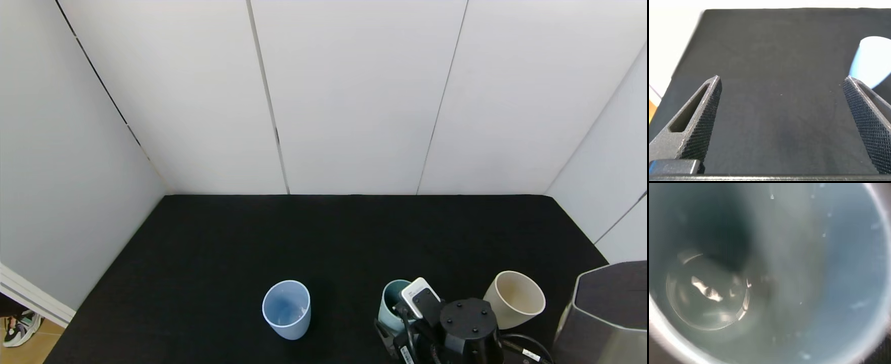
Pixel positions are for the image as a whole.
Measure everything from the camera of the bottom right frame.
The camera's distance to pixel [686, 308] comes out to 0.144 m.
For pixel [744, 295] versus pixel [884, 189], closer to the camera is pixel [744, 295].
Seen from the camera, pixel [728, 276] lies at a depth of 0.154 m.
